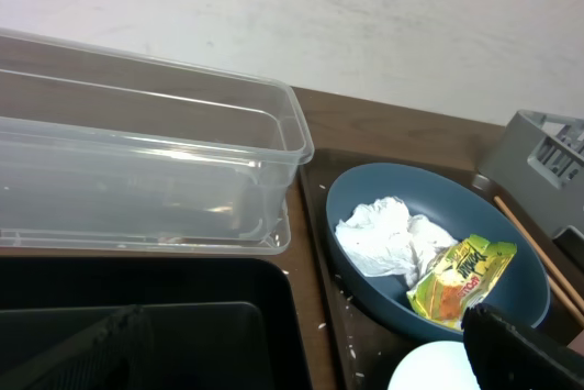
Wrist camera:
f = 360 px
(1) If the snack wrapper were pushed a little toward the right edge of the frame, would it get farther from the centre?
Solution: Yes
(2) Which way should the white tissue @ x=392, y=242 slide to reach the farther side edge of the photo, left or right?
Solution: Left
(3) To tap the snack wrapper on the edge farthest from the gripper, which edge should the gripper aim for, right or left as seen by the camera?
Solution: Right
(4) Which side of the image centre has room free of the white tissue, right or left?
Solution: Left
